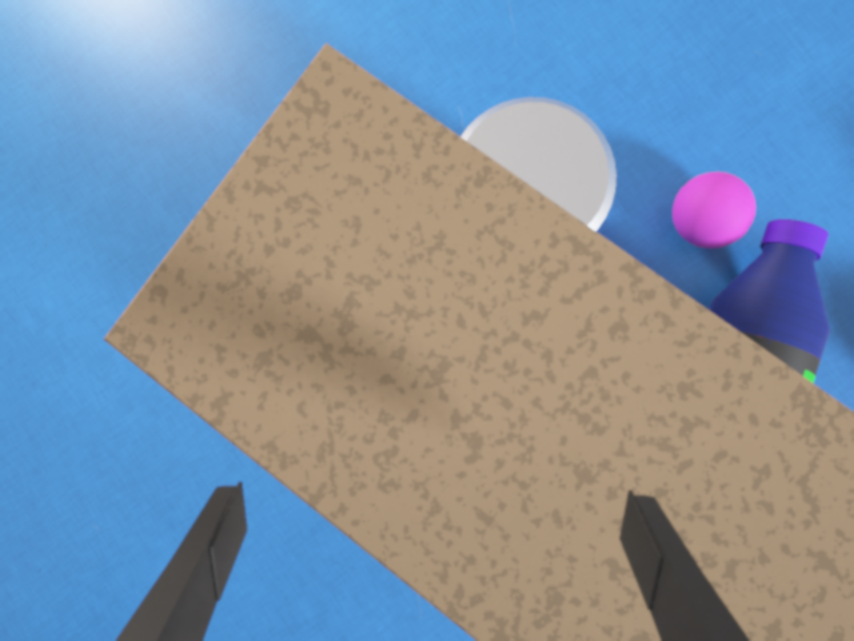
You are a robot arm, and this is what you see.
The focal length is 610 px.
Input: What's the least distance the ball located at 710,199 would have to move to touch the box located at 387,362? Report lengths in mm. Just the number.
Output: 92
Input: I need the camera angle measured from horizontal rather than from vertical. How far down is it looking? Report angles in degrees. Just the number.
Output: 84
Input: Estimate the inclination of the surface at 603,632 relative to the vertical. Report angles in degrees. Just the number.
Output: 90
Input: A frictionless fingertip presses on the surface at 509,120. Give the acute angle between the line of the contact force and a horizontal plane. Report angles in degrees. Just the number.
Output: 90
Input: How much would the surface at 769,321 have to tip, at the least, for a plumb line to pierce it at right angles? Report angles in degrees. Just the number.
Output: 20
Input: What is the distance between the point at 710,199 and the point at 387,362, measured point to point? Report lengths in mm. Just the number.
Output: 267
